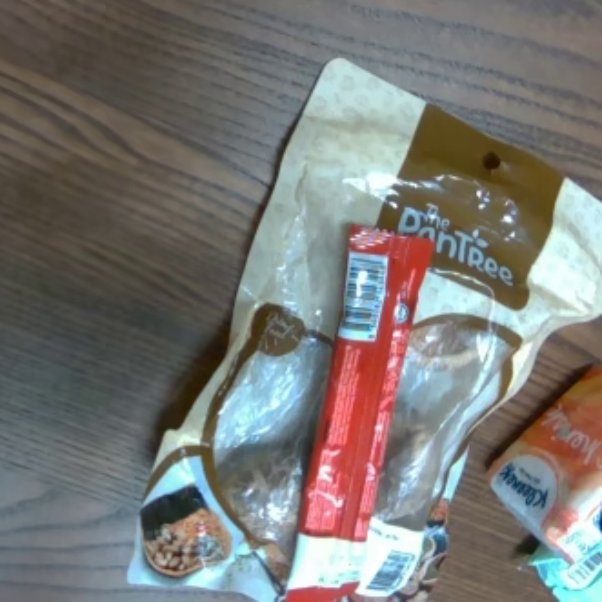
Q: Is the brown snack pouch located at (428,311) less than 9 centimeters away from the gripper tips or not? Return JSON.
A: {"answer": false}
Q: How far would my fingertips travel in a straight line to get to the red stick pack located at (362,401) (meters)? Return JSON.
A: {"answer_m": 0.138}
